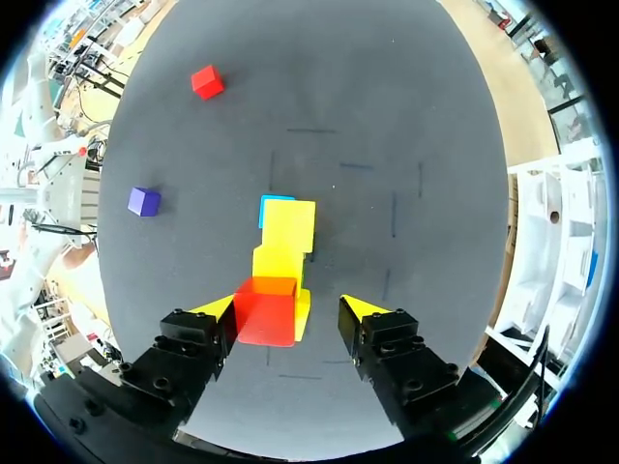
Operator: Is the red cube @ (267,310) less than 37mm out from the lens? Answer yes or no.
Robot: no
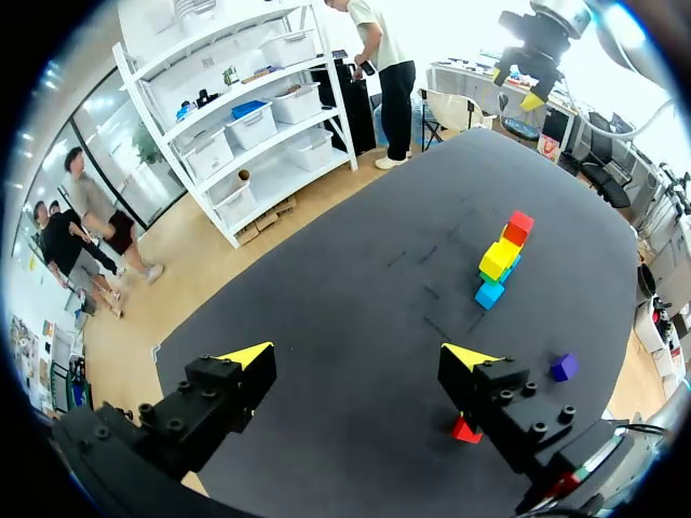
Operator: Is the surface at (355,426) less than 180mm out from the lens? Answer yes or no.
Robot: no
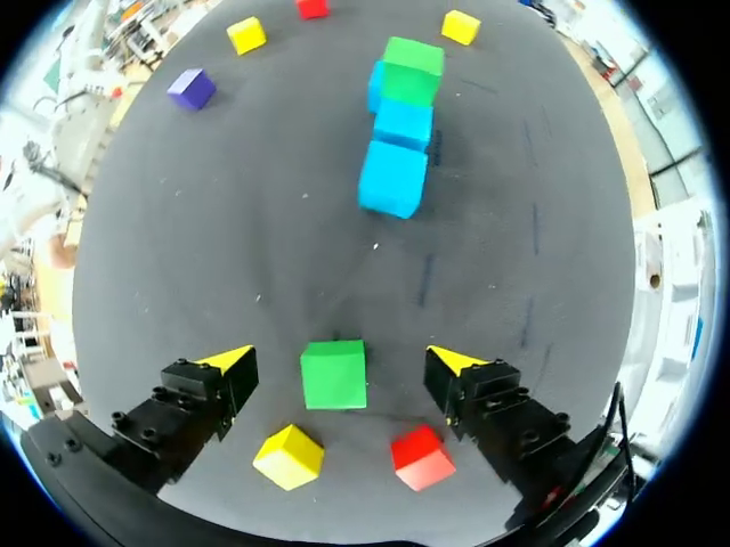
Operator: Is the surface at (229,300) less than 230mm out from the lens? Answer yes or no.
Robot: yes
